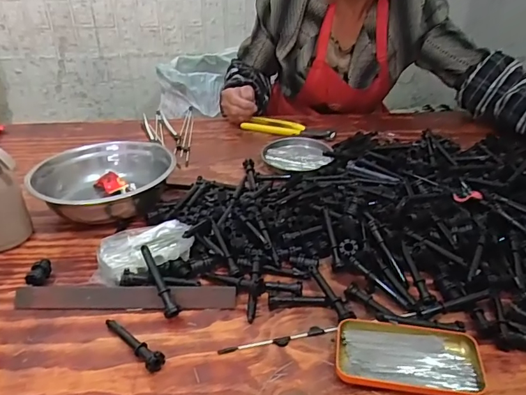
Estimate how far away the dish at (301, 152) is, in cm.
86.7
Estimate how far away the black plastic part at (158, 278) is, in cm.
54.6
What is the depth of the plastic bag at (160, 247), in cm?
59.4
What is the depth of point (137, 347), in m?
0.49
